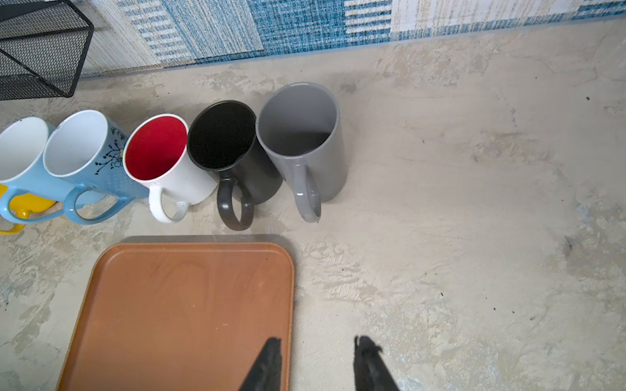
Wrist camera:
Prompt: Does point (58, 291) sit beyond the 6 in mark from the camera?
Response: Yes

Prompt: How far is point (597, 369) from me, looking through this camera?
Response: About 0.241 m

